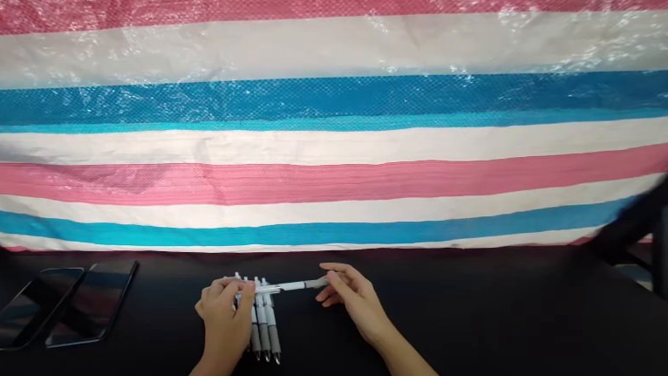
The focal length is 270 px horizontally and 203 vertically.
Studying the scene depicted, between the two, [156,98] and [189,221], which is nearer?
[156,98]

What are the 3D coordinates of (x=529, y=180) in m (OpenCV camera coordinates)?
(0.247, -0.014, 0.415)

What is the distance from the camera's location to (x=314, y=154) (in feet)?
1.04

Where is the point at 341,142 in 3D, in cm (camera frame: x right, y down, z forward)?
(0.6, -6.7, 31.3)

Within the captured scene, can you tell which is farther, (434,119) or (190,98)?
(434,119)

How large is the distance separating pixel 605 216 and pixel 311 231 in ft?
1.73

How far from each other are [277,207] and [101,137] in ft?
0.80

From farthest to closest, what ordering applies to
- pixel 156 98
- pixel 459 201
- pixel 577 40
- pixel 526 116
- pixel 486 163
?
pixel 459 201, pixel 486 163, pixel 526 116, pixel 577 40, pixel 156 98

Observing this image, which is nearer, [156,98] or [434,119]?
[156,98]

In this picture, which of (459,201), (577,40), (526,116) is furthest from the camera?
(459,201)

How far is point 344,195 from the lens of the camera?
1.215 feet

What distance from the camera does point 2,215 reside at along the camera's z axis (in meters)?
0.36

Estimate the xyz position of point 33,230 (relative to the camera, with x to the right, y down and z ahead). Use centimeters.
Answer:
(-50.0, 9.5, 37.4)

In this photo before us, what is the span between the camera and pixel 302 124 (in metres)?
0.29

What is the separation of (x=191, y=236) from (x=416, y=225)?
347 mm

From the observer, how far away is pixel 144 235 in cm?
38.7

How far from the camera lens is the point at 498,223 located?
0.50 meters

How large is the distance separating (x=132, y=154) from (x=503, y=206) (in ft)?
1.69

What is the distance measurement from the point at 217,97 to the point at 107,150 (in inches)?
7.28

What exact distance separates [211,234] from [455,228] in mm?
381

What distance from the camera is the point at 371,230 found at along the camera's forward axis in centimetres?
43.9

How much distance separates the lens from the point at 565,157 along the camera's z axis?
0.40 m

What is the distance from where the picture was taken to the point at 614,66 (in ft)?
0.97
